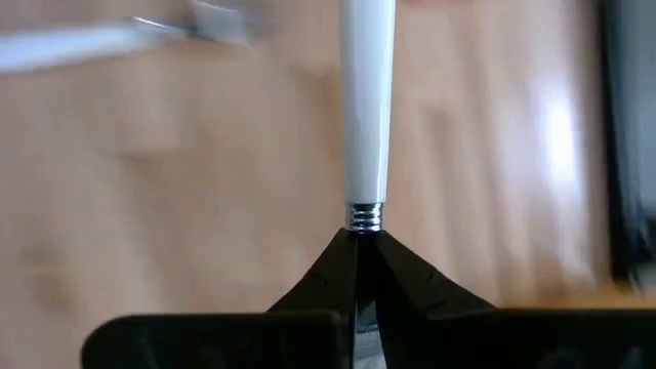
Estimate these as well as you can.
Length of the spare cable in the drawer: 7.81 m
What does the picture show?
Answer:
A black gripper holds a utensil with a glossy white handle above a blurry wood-look surface, with another white-handled item at the upper left and a dark object at the right edge.
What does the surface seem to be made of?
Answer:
It seems to be made of wood.
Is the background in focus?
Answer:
No, the background is blurry.
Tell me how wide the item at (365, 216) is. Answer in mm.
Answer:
11
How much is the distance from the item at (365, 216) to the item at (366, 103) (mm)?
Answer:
34
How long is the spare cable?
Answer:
The spare cable is 7.81 m long.
